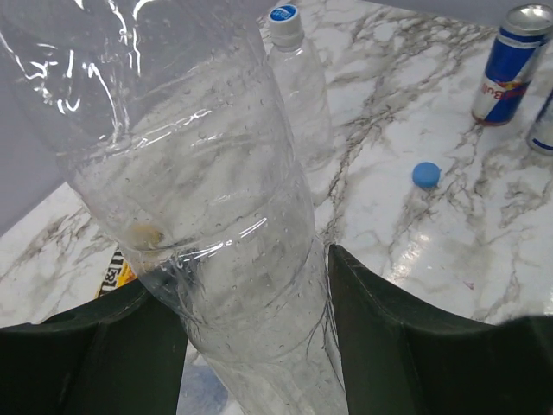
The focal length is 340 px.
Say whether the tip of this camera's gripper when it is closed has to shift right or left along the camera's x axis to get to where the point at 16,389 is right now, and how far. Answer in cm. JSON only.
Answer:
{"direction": "left", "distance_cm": 3.4}

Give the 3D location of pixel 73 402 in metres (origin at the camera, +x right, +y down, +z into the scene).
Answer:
(-0.039, 0.036, 0.064)

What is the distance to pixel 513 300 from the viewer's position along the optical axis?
1.108 ft

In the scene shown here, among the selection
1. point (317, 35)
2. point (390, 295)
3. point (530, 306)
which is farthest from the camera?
point (317, 35)

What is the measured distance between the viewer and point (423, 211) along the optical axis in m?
0.41

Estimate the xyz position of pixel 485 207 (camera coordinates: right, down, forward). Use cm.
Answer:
(24.3, -0.5, 39.4)

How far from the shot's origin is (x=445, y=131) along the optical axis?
0.46 meters

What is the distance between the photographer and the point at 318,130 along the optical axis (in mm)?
427

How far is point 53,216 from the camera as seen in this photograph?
1.805 feet

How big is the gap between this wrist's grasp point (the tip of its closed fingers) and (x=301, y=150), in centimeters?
31.4

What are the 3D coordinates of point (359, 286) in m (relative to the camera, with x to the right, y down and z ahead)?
(0.023, 0.022, 0.098)

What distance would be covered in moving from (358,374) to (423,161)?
0.40 m

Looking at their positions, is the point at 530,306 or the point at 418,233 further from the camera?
the point at 418,233

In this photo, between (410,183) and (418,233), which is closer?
(418,233)

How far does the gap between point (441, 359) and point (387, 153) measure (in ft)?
1.46

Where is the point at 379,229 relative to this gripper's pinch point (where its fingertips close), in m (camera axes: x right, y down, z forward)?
(0.129, 0.003, 0.261)

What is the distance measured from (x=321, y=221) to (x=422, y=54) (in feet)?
1.14

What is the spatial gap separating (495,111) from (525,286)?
0.22 metres

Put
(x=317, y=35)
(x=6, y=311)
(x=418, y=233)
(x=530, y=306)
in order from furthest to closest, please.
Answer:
(x=317, y=35) → (x=6, y=311) → (x=418, y=233) → (x=530, y=306)

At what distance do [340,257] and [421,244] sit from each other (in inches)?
11.69

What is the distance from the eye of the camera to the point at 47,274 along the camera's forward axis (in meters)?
0.49

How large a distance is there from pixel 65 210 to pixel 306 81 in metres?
0.45

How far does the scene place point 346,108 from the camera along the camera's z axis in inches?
20.67

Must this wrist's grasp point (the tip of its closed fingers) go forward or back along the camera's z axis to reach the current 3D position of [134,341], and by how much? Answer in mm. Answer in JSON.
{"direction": "back", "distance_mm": 65}

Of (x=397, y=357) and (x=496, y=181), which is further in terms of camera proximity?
(x=496, y=181)

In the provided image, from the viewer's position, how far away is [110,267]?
0.44 m

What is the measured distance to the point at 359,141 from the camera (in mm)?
486
